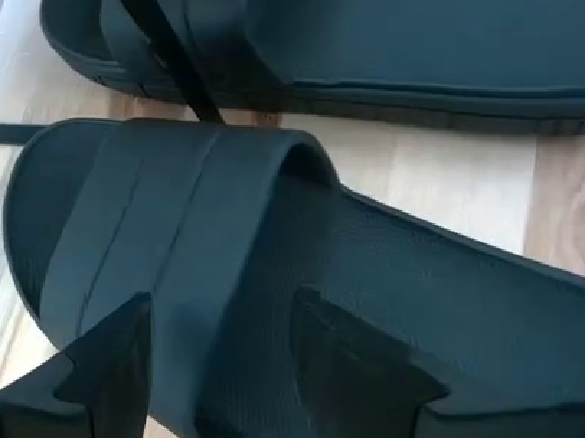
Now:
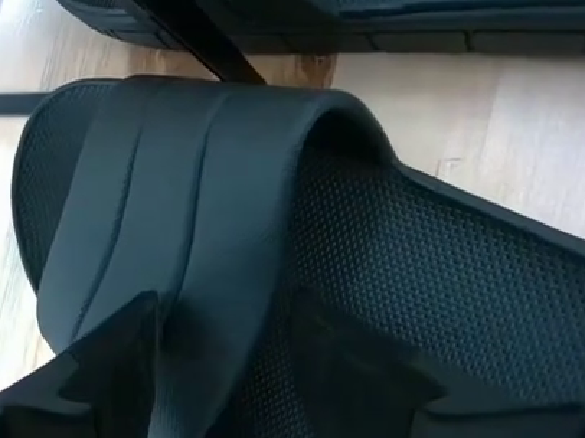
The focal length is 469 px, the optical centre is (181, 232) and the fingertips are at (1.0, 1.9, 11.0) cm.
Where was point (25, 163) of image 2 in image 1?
[19, 181]
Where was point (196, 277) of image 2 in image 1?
[186, 279]
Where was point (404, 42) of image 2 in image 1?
[333, 109]
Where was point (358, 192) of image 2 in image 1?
[311, 207]
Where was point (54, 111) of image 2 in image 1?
[50, 139]
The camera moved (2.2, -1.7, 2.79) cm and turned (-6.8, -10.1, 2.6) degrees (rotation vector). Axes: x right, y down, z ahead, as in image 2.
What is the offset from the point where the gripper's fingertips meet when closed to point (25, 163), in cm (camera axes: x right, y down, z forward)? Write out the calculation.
In image 1: (19, 181)
Lens distortion: small
With the camera's turn undone = (19, 181) rotated by (6.8, 10.1, -2.6) degrees = (102, 133)
Parallax in x = 102 - 25 = 77 px
Pixels from centre = 102 - 181 = -79 px
Depth = (focal length * move right - pixels from centre * move ahead) / parallax = (469 * 2.2 - (-79) * 2.79) / 77 = (1031.8 - (-220.41)) / 77 = 1252.21 / 77 = 16.3 cm
Right of the camera = (x - centre x) * depth / focal length = (25 - 181) * 16.3 / 469 = -5.4 cm
Down from the camera = (y - centre y) * depth / focal length = (163 - 232) * 16.3 / 469 = -2.4 cm
From the fingertips = (right, down, depth) - fingertips = (-5.4, -2.4, 16.3) - (1.0, 1.9, 11.0) = (-6.4, -4.3, 5.3) cm
Would the fingertips close on that exact spot? no
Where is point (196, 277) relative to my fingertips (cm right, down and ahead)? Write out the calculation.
In image 1: (186, 279)
Lens distortion: small
With the camera's turn undone = (186, 279) rotated by (6.8, 10.1, -2.6) degrees = (270, 221)
Parallax in x = 270 - 196 = 74 px
Pixels from centre = 270 - 181 = 89 px
Depth = (focal length * move right - pixels from centre * move ahead) / parallax = (469 * 2.2 - 89 * 2.79) / 74 = (1031.8 - 248.31) / 74 = 783.49 / 74 = 10.6 cm
Right of the camera = (x - centre x) * depth / focal length = (196 - 181) * 10.6 / 469 = 0.3 cm
Down from the camera = (y - centre y) * depth / focal length = (277 - 232) * 10.6 / 469 = 1.0 cm
From the fingertips = (right, down, depth) - fingertips = (0.3, 1.0, 10.6) - (1.0, 1.9, 11.0) = (-0.7, -0.9, -0.4) cm
Would the fingertips close on that exact spot? yes
